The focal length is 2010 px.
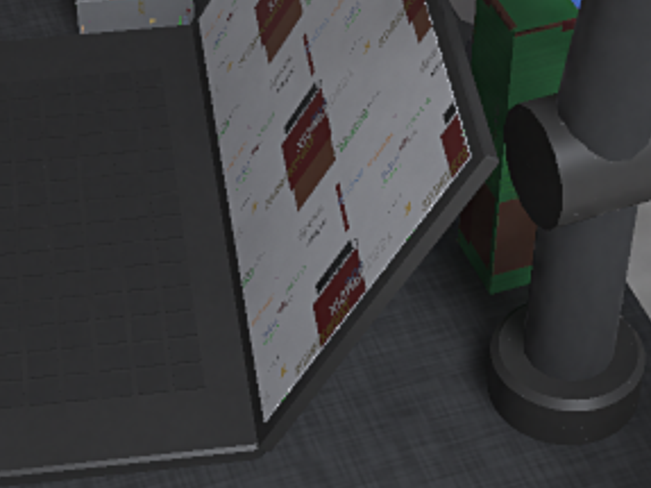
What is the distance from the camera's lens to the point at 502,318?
110.7cm

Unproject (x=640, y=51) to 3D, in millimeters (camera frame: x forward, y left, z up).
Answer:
(859, -134, 82)

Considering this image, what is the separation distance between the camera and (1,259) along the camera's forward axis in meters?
1.12

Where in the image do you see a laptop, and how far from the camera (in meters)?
[141, 205], 1.151 meters

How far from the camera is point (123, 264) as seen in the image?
1118 millimetres

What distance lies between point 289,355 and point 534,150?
6.95 inches

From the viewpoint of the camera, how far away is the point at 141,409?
104.3 cm

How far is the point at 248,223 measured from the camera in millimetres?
1110

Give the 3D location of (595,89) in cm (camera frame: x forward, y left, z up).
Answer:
(88.5, -11.8, 6.8)

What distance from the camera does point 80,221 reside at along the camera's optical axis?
114.1 centimetres

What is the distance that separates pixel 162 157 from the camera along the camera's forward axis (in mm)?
1180

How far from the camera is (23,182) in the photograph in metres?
1.16
